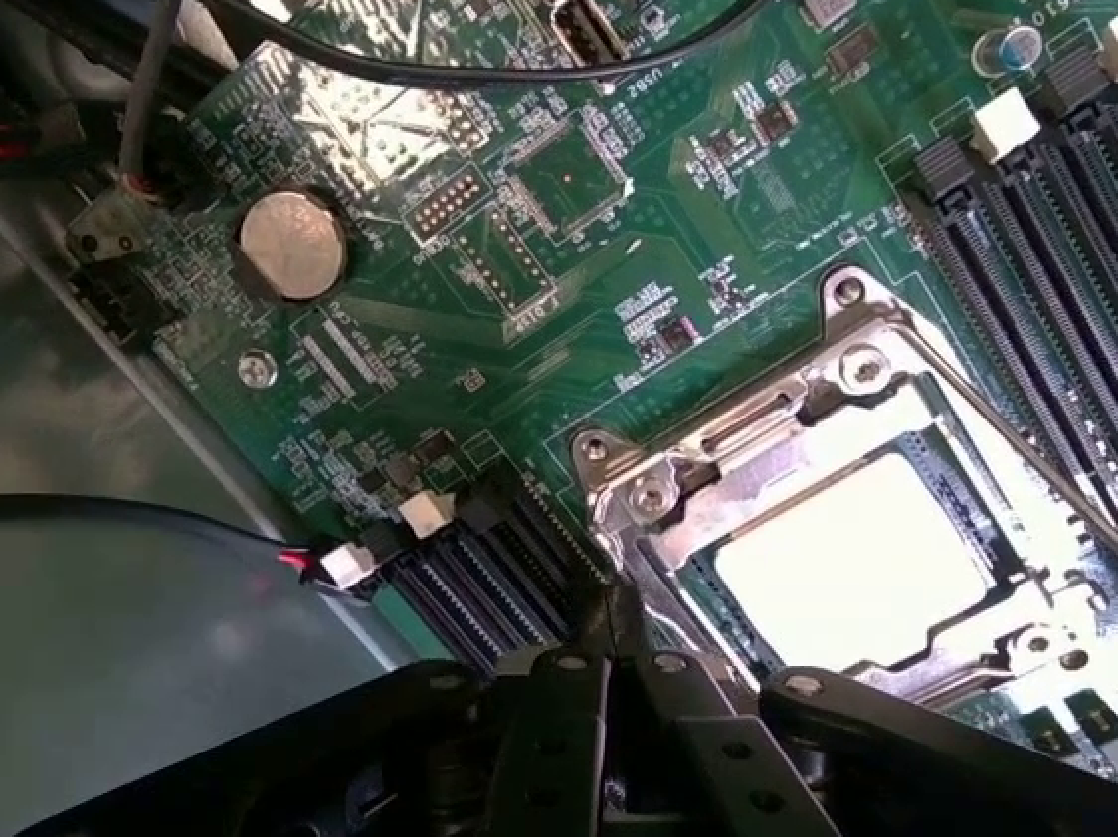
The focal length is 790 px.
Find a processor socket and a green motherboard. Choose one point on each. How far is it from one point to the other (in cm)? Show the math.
Processor socket: pixel (884, 543), depth ≈ 15.0 cm
Green motherboard: pixel (577, 255), depth ≈ 14.5 cm
Gap in the image plane ≈ 8.0 cm
Depth gap = 15.0 - 14.5 = 0.5 cm
Straight-line distance = sqrt(gap in the image plane^2 + depth gap^2) = sqrt(8.0^2 + 0.5^2) = 8.0 cm
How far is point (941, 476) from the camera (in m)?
0.15
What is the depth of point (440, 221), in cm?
14.6
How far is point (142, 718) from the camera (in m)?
0.17
